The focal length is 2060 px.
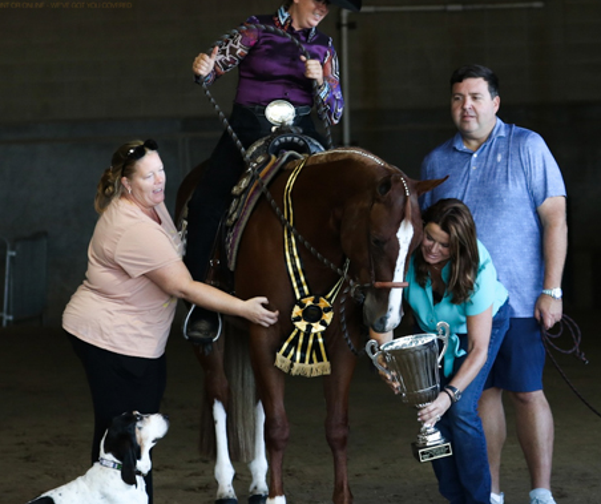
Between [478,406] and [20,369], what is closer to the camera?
[478,406]

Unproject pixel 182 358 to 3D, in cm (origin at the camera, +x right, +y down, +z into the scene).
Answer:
(-99, 89, 1738)

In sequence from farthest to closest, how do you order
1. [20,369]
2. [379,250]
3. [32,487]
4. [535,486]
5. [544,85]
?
[544,85] > [20,369] > [32,487] > [535,486] > [379,250]

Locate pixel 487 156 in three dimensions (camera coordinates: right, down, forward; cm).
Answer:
(71, -37, 786)

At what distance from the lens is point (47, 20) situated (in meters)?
22.6

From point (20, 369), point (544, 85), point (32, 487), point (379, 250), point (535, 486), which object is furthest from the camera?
point (544, 85)

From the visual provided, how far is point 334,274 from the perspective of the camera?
7.53 m

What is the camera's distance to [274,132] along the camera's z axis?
8.45 metres

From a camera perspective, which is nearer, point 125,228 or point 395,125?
point 125,228

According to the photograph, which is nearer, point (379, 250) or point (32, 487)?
point (379, 250)

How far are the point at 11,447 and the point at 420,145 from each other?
1173 centimetres

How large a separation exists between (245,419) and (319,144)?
143 centimetres

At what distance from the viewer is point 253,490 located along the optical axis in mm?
9005

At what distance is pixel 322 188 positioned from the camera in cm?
741

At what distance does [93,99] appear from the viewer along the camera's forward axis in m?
22.8

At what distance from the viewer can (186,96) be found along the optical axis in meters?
22.4

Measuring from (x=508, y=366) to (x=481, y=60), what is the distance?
14590 millimetres

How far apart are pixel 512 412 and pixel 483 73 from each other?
16.7 ft

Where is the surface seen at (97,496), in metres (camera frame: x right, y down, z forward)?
(-0.67, 0.81, 6.87)

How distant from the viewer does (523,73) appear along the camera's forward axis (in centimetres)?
2218

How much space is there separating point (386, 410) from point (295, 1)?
16.1 ft

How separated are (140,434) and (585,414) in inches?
227

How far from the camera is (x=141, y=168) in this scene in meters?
7.22
